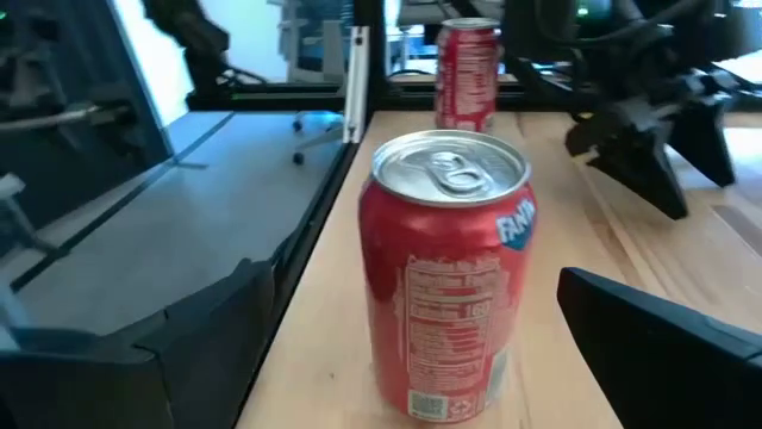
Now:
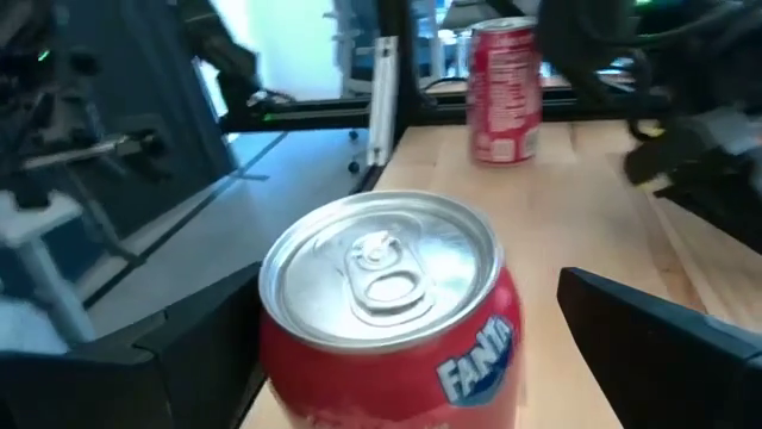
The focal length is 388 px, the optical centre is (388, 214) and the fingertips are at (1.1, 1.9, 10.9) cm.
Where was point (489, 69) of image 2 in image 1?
[458, 60]
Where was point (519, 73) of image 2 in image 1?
[482, 65]
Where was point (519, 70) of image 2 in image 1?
[482, 63]
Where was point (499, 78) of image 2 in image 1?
[465, 68]
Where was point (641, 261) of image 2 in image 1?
[577, 214]
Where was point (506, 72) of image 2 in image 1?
[472, 63]
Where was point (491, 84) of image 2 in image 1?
[458, 72]
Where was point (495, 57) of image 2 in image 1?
[463, 50]
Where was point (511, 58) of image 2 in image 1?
[476, 52]
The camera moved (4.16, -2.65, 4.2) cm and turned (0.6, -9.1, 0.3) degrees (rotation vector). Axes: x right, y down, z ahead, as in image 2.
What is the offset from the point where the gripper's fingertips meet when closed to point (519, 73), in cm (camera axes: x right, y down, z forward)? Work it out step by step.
Match in image 1: (482, 65)
Lens distortion: small
With the camera's turn undone = (482, 65) rotated by (-0.6, 9.1, -0.3) degrees = (549, 61)
Shift in x = 549 - 519 = 30 px
Pixels from centre = 549 - 388 = 161 px
Depth = (focal length × move right - pixels from centre × move ahead) / shift = (388 × 4.16 - 161 × 4.2) / 30 = (1614.08 - 676.2) / 30 = 937.88 / 30 = 31.3 cm
Right of the camera = (x - centre x) × depth / focal length = (519 - 388) × 31.3 / 388 = 10.6 cm
Down from the camera = (y - centre y) × depth / focal length = (73 - 214) × 31.3 / 388 = -11.4 cm
Offset = (right, down, depth) - fingertips = (10.6, -11.4, 31.3) - (1.1, 1.9, 10.9) = (9.5, -13.3, 20.4) cm
Between the fingers? no
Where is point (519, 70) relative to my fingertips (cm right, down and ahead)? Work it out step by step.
Match in image 1: (482, 63)
Lens distortion: small
With the camera's turn undone = (482, 63) rotated by (-0.6, 9.1, -0.3) degrees = (549, 59)
Shift in x = 549 - 519 = 30 px
Pixels from centre = 549 - 388 = 161 px
Depth = (focal length × move right - pixels from centre × move ahead) / shift = (388 × 4.16 - 161 × 4.2) / 30 = (1614.08 - 676.2) / 30 = 937.88 / 30 = 31.3 cm
Right of the camera = (x - centre x) × depth / focal length = (519 - 388) × 31.3 / 388 = 10.6 cm
Down from the camera = (y - centre y) × depth / focal length = (70 - 214) × 31.3 / 388 = -11.6 cm
Offset = (right, down, depth) - fingertips = (10.6, -11.6, 31.3) - (1.1, 1.9, 10.9) = (9.5, -13.5, 20.4) cm
Between the fingers? no
